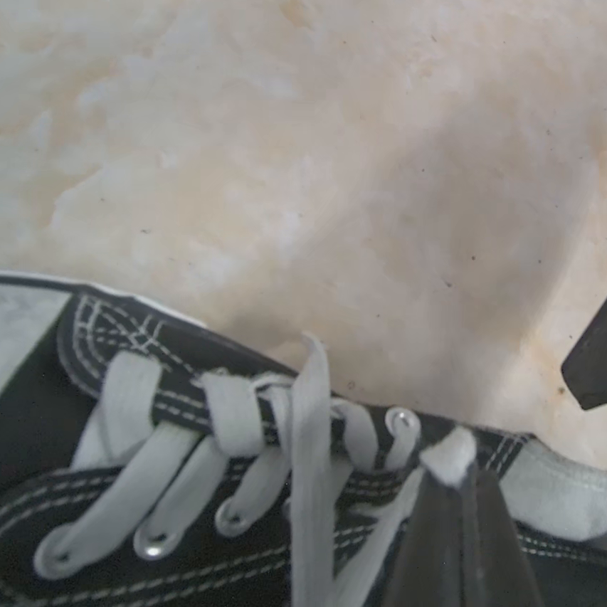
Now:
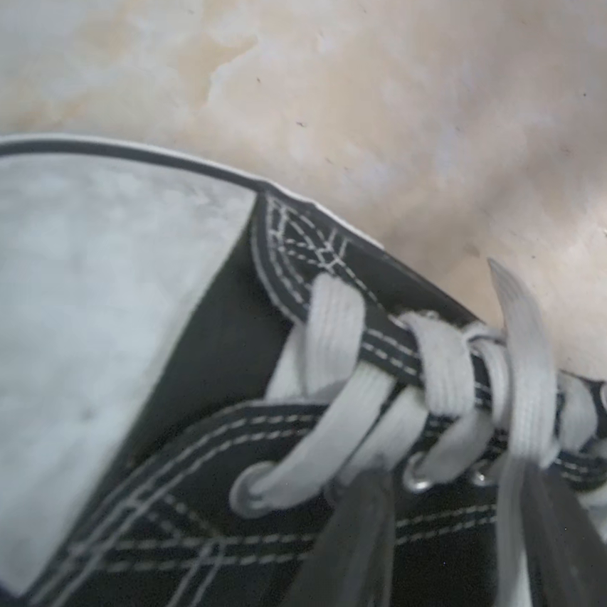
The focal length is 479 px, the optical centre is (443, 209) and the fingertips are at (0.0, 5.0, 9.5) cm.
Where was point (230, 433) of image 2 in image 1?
[31, 501]
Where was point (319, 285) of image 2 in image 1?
[116, 361]
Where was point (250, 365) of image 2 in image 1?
[56, 440]
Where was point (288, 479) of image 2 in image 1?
[88, 535]
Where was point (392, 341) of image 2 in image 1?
[185, 398]
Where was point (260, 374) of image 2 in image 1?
[66, 446]
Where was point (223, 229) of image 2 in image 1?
[29, 327]
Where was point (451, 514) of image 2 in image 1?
[274, 548]
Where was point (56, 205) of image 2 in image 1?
out of view
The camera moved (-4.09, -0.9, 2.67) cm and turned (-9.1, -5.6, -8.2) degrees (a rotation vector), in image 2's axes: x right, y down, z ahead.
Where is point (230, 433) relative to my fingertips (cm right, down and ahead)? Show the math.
In image 1: (31, 501)
Lens distortion: small
Corrected for the turn = (31, 501) rotated by (9.1, 5.6, 8.2) degrees = (103, 340)
Shift in x = 103 - 230 = -127 px
Pixels from centre = 103 - 443 = -340 px
Depth = (focal length * move right - pixels from centre * move ahead) / shift = (479 * (-4.09) - (-340) * 2.67) / (-127) = (-1959.11 - (-907.8)) / (-127) = -1051.31 / (-127) = 8.3 cm
Right of the camera ~ -3.7 cm
Down from the camera ~ 3.6 cm
From the fingertips = (right, down, depth) - fingertips = (-3.7, 3.6, 8.3) - (0.0, 5.0, 9.5) = (-3.7, -1.4, -1.2) cm
Between the fingers? no
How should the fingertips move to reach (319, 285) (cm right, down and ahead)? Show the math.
In image 1: (116, 361)
Lens distortion: small
Corrected for the turn = (116, 361) rotated by (9.1, 5.6, 8.2) degrees = (177, 234)
Shift in x = 177 - 319 = -142 px
Pixels from centre = 177 - 443 = -266 px
Depth = (focal length * move right - pixels from centre * move ahead) / shift = (479 * (-4.09) - (-266) * 2.67) / (-142) = (-1959.11 - (-710.22)) / (-142) = -1248.89 / (-142) = 8.8 cm
Right of the camera = (x - centre x) * depth / focal length = (319 - 443) * 8.8 / 479 = -2.3 cm
Down from the camera = (y - centre y) * depth / focal length = (285 - 209) * 8.8 / 479 = 1.4 cm
From the fingertips = (right, down, depth) - fingertips = (-2.3, 1.4, 8.8) - (0.0, 5.0, 9.5) = (-2.3, -3.6, -0.7) cm
Between the fingers? no
